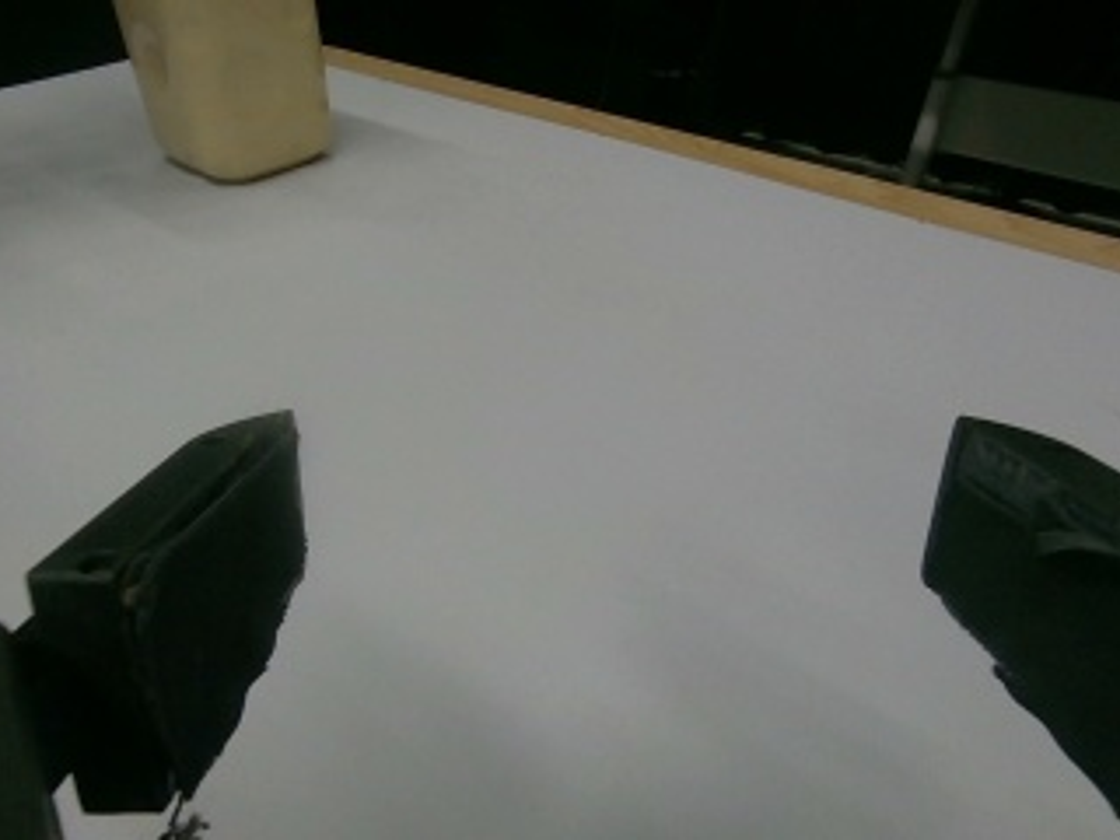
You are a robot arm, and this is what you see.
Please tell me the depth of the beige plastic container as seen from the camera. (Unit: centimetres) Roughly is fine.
39
